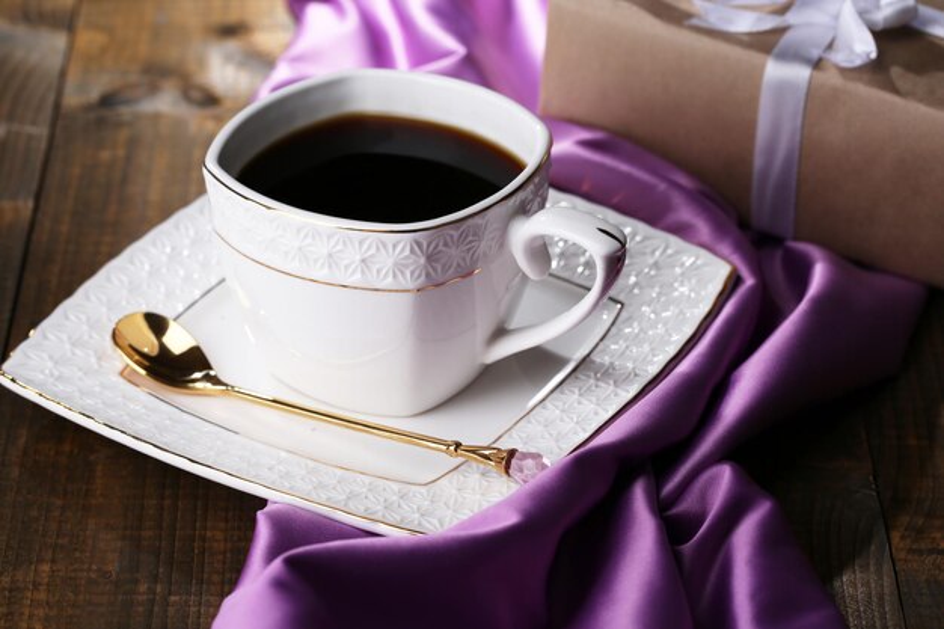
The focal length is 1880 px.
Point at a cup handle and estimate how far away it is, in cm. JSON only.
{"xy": [540, 267], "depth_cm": 52.1}
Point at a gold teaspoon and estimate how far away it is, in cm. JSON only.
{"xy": [199, 376], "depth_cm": 53.2}
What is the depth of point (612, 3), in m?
0.615
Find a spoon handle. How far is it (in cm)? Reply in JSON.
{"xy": [389, 433], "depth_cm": 51.6}
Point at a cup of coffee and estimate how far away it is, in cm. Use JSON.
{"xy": [391, 233], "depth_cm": 48.6}
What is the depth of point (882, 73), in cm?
58.2
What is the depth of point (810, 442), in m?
0.547
